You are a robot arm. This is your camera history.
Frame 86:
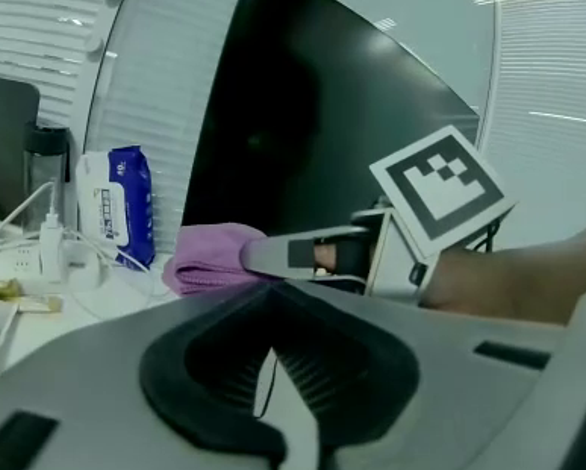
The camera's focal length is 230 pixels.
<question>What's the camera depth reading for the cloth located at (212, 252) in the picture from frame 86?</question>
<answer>~19.4 centimeters</answer>
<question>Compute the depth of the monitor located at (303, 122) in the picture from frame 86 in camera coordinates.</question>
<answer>~25.3 centimeters</answer>
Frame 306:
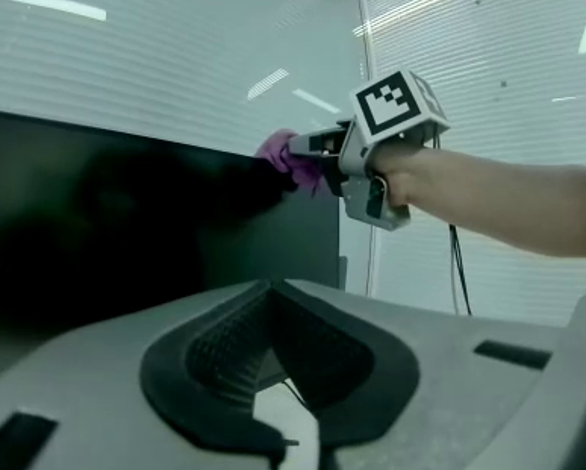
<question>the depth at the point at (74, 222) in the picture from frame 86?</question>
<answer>~29.0 centimeters</answer>
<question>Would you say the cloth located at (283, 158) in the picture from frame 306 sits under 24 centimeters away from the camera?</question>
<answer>no</answer>
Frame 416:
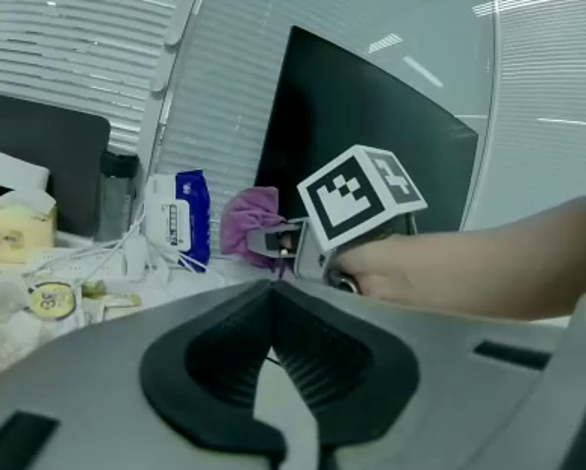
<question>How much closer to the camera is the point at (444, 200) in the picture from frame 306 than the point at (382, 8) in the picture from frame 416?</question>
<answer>23.1 centimeters</answer>
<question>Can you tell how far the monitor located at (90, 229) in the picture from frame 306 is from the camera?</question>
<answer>~18.0 centimeters</answer>
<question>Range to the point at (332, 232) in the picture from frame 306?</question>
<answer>~42.9 centimeters</answer>
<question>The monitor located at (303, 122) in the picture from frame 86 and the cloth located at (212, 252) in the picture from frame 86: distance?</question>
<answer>~18.3 centimeters</answer>
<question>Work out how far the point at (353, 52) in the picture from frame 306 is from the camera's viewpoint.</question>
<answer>~73.7 centimeters</answer>
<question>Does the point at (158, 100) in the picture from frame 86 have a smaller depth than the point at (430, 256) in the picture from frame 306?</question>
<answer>yes</answer>
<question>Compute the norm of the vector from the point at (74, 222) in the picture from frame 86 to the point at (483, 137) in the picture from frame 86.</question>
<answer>~136.2 centimeters</answer>
